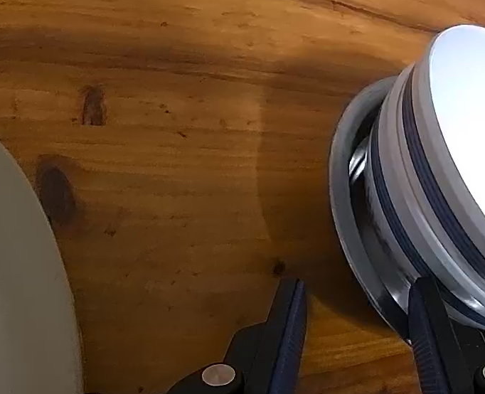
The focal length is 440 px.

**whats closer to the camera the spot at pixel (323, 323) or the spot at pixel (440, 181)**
The spot at pixel (440, 181) is in front.

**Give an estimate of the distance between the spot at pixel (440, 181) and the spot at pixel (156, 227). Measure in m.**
Around 0.097 m, point to point.

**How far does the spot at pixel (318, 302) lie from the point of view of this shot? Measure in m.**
0.159 m from the camera.

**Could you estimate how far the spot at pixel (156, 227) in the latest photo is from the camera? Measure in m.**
0.154 m or so.

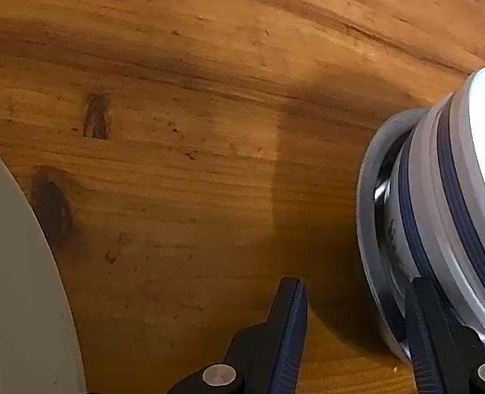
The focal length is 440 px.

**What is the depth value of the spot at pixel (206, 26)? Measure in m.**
It's roughly 0.193 m from the lens.

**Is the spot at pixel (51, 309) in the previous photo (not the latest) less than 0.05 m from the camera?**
No.

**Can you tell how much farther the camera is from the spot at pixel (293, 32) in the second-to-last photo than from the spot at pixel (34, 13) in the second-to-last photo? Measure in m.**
The spot at pixel (293, 32) in the second-to-last photo sits 0.042 m further back.

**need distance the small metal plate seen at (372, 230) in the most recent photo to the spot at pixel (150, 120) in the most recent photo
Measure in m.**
About 0.090 m.

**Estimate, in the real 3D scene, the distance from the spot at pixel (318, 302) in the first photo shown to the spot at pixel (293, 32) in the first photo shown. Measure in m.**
Close to 0.139 m.

